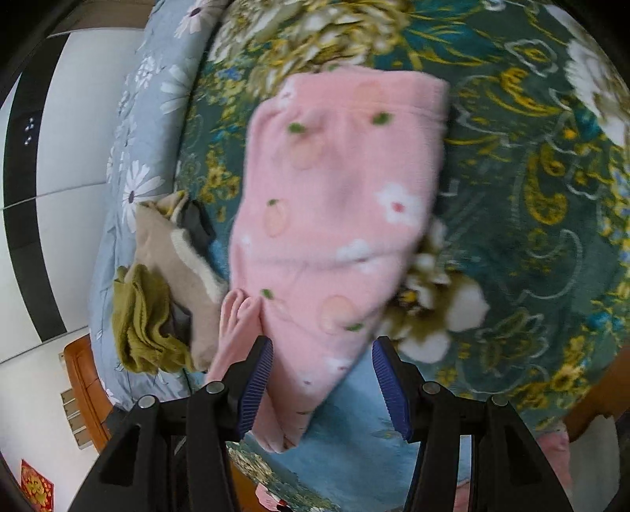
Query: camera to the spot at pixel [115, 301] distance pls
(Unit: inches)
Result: around 17.5 in
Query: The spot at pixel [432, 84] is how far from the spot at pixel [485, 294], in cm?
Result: around 17.4 cm
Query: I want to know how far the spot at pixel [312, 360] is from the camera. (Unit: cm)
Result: around 26.9 cm
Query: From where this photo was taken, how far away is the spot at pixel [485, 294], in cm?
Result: around 17.7 cm
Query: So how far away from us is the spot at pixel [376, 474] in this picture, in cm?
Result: around 31.6 cm
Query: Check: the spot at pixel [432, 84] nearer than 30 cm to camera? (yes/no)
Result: yes
